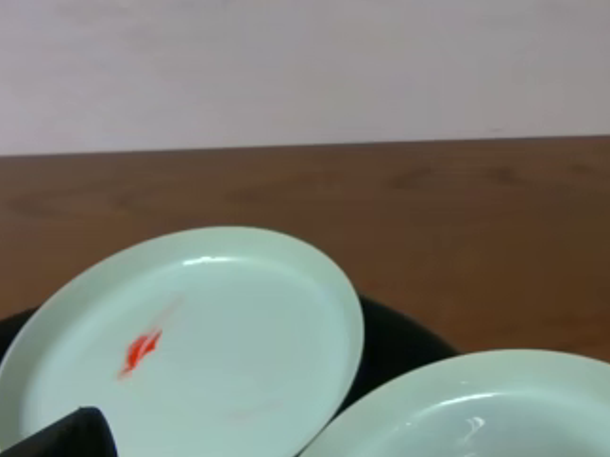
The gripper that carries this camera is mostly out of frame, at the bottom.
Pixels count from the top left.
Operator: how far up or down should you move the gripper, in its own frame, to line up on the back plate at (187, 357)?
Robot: 0.130 metres down
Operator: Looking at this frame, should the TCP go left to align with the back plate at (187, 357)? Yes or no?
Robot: yes
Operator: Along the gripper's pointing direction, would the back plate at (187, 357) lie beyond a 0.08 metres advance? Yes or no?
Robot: yes
